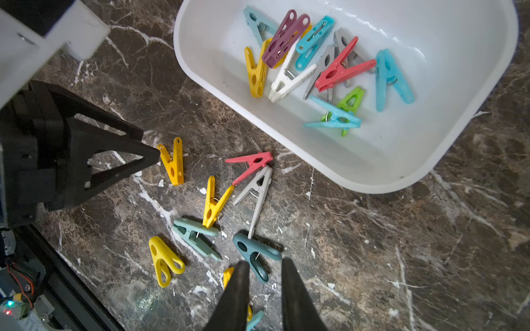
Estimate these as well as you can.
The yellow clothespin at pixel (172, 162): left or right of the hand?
left
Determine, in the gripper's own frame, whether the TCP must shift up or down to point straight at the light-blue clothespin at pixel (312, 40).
up
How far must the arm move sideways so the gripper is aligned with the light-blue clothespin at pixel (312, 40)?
4.6 centimetres to the right
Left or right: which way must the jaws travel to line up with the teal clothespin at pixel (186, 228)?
left
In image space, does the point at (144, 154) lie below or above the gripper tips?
above
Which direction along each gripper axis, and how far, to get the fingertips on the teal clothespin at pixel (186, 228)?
9.5 centimetres to the left, 7.6 centimetres down, 10.5 centimetres forward
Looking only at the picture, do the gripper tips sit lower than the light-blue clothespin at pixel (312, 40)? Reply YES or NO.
YES
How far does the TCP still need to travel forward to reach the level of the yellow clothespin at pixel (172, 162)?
14.6 centimetres
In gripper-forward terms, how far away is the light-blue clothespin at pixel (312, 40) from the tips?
15.7 centimetres
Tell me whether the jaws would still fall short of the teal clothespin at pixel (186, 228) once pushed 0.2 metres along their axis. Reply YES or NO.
NO
